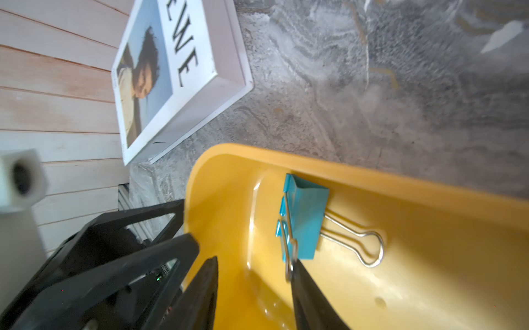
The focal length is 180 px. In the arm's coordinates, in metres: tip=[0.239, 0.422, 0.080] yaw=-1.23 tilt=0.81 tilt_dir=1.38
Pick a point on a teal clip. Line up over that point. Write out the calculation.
Teal clip: pixel (308, 216)
Going straight down, the gripper lands at: (293, 241)
Error right in the image ≈ 0.009 m
Error up in the image ≈ 0.016 m
Image right, in the arm's axes = (cos(yaw), sin(yaw)) = (cos(-1.23), sin(-1.23)) = (0.334, -0.942)
Image up, in the arm's axes = (-sin(yaw), cos(yaw)) = (0.942, 0.334)
Move = error right × image right + error up × image up = 0.009 × (0.334, -0.942) + 0.016 × (0.942, 0.334) = (0.018, -0.003) m
Target = tip + move = (0.239, 0.422) + (0.018, -0.003) = (0.257, 0.419) m
Distance to move = √(0.018² + (-0.003)²) = 0.018 m
Lined up already (within 0.02 m)? 0.018 < 0.02, so yes
